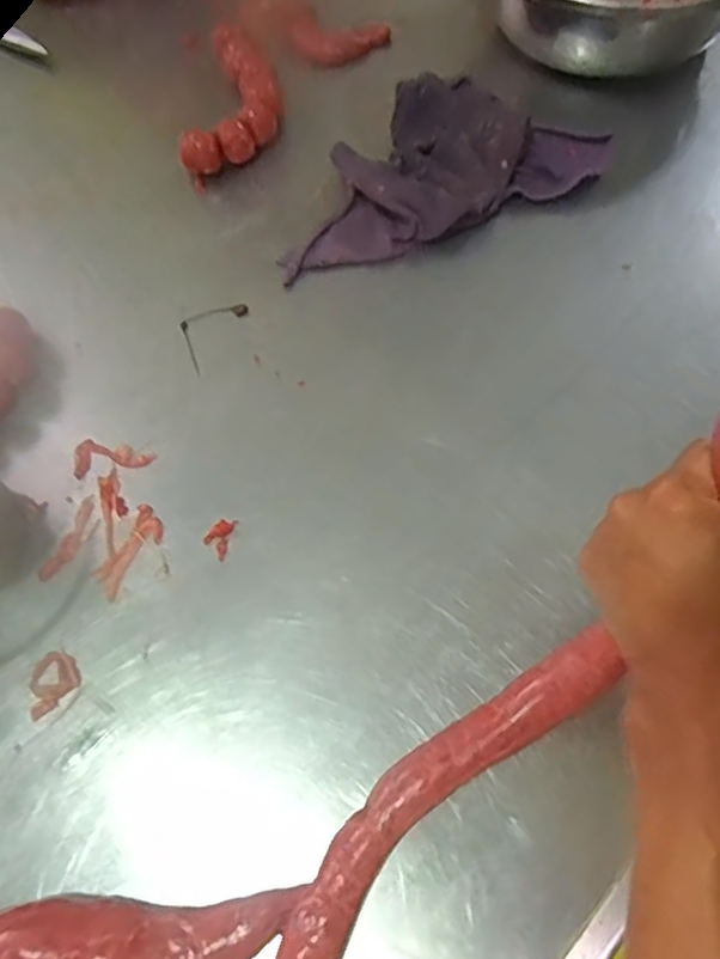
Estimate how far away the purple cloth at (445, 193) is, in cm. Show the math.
Endpoints: (279, 262), (612, 140)
Actual size ≈ 30.6 cm
Size in pixels = √((612 - 279)² + (262 - 140)²) = 355 px
Focal length ≈ 720 px
Depth = focal length · actual size / size in pixels = 720 · 30.6 / 355 = 62.1 cm
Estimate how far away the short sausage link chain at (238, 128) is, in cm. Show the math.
Endpoints: (245, 31), (198, 188)
Actual size ≈ 15.3 cm
Size in pixels = √((245 - 198)² + (188 - 31)²) = 164 px
Depth = focal length · actual size / size in pixels = 720 · 15.3 / 164 = 67.2 cm
